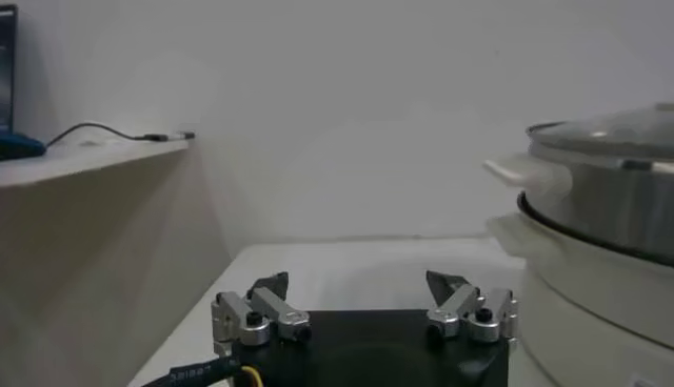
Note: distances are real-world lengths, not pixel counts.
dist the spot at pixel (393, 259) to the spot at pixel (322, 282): 13.9 cm.
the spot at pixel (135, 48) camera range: 65.0 cm.
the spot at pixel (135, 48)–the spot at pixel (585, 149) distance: 73.2 cm.
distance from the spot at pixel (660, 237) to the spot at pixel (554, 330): 12.6 cm.
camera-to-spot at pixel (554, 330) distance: 30.1 cm.
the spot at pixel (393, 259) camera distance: 60.7 cm.
